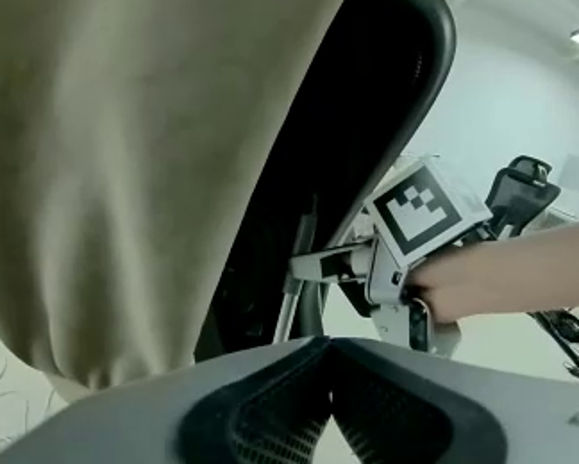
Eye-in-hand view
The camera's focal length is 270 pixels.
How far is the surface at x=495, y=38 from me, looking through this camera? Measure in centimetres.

Around 201.0 cm.

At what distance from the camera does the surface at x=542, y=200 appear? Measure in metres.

Roughly 1.292 m.

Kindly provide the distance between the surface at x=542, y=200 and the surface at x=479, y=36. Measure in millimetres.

2131 mm

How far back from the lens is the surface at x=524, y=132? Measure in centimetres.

Close to 230.3 cm.

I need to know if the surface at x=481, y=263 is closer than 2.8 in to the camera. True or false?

false

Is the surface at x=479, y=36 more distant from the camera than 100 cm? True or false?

true

